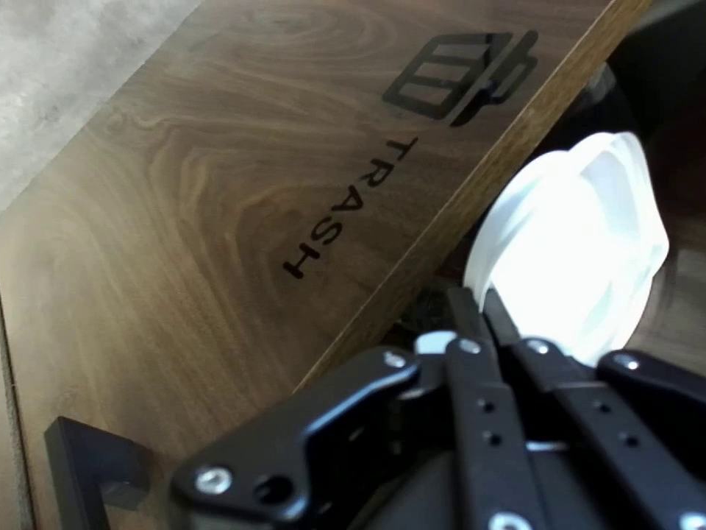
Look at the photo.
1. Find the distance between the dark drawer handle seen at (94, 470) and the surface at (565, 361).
It's about 17.1 cm.
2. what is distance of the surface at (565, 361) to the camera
It's 11.5 cm away.
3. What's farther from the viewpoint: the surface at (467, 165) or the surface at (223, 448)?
The surface at (467, 165) is farther.
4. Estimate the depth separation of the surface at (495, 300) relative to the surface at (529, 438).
My estimate is 4.8 cm.
